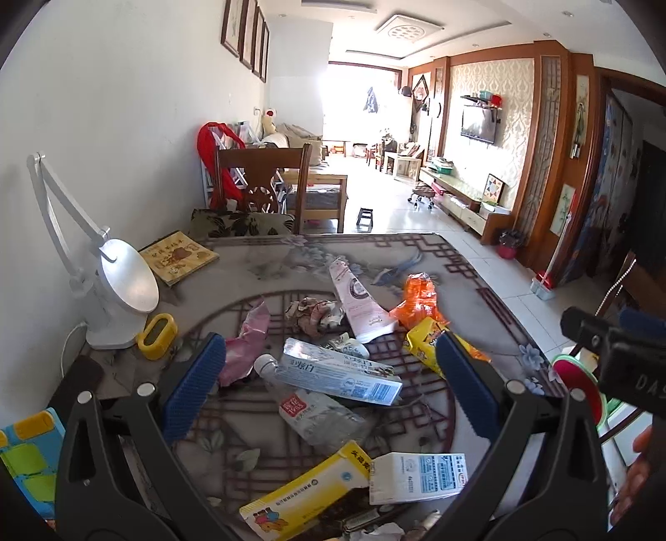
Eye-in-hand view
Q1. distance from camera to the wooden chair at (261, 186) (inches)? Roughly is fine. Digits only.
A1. 39

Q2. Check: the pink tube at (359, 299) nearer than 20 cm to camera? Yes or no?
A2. no

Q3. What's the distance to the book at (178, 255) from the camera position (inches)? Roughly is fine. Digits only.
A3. 22

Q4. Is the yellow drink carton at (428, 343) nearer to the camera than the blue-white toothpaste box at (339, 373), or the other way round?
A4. blue-white toothpaste box

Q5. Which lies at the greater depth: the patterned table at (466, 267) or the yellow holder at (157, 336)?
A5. patterned table

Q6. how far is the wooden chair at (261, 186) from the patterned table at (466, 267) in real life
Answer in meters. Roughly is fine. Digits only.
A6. 0.82

